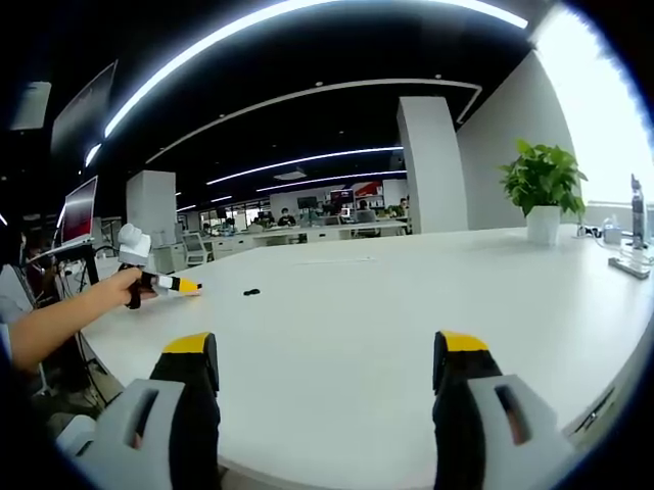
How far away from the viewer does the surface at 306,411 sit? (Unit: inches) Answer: 4.6 in
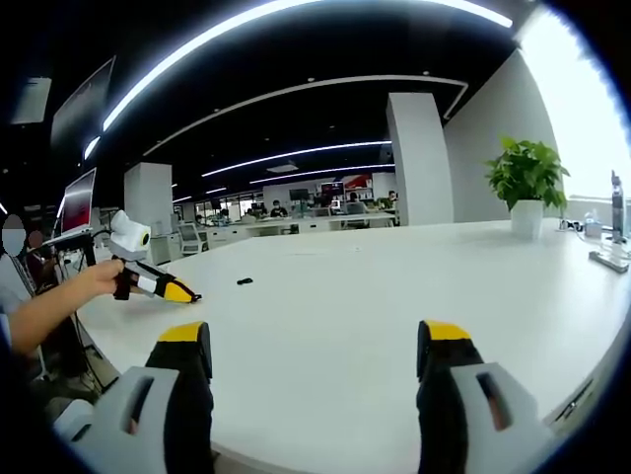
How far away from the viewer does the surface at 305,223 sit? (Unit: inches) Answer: 117.4 in
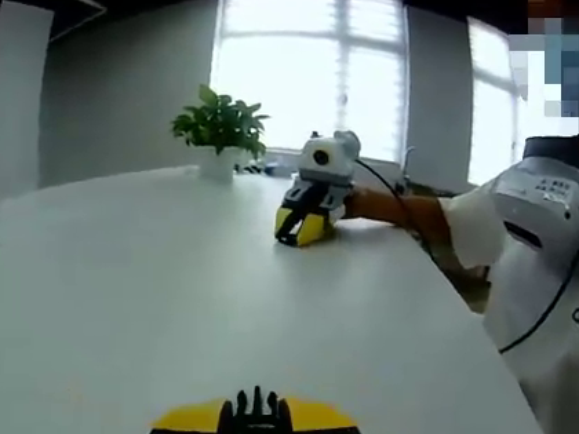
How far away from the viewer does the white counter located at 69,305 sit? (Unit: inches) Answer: 6.4 in
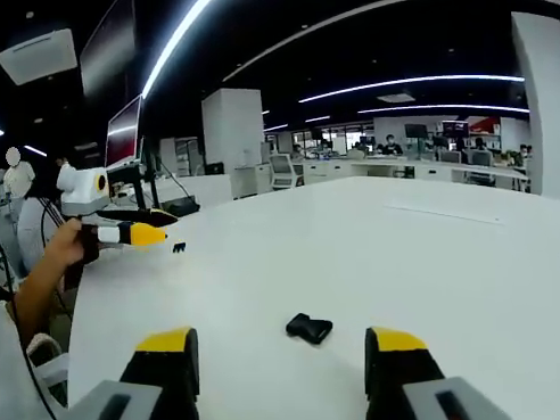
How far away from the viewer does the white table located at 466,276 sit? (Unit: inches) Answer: 8.3 in
